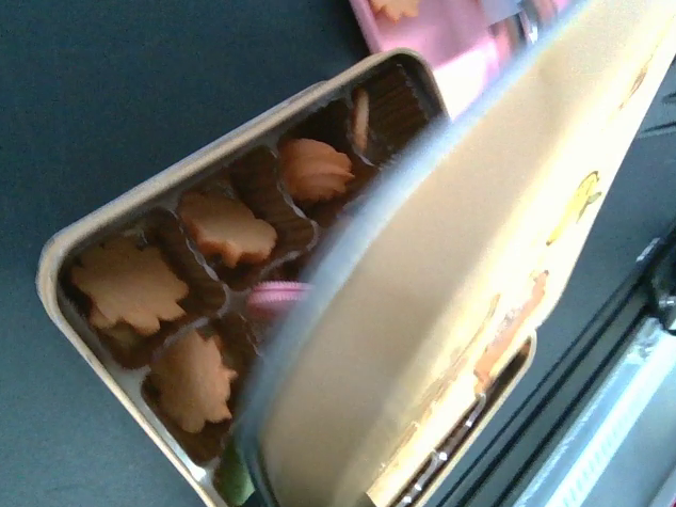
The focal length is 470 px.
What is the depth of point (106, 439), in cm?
19.3
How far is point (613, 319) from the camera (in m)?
0.41
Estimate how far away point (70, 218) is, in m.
0.18
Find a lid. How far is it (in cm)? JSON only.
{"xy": [399, 274], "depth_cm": 6.2}
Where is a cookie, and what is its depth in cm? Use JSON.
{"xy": [123, 274], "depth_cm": 15.7}
